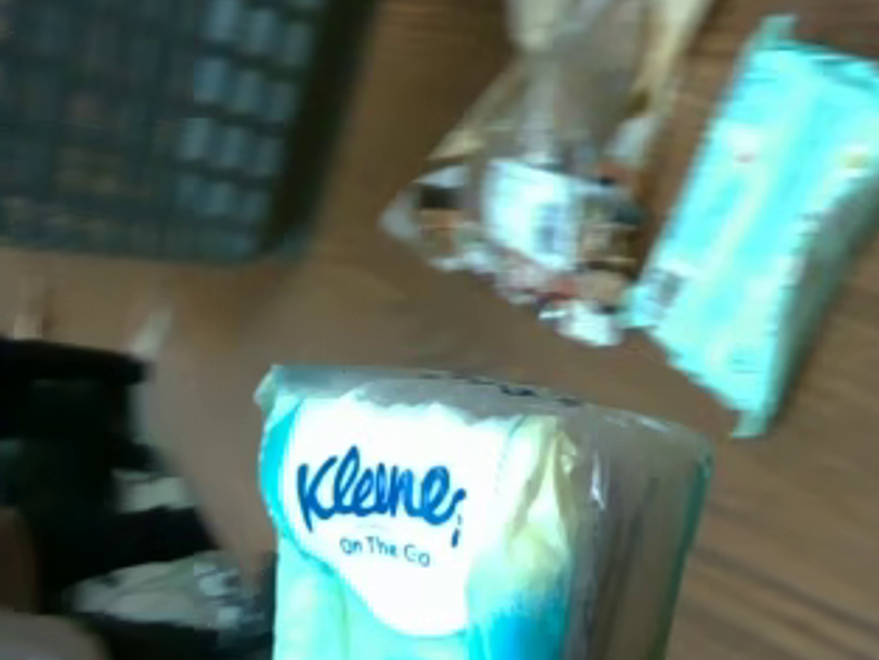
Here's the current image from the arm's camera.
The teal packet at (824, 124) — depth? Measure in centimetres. The teal packet at (824, 124) sits about 28.5 centimetres away.
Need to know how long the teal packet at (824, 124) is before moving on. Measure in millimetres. Maybe 118 millimetres.
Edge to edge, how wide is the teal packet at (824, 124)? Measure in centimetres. My estimate is 6.6 centimetres.
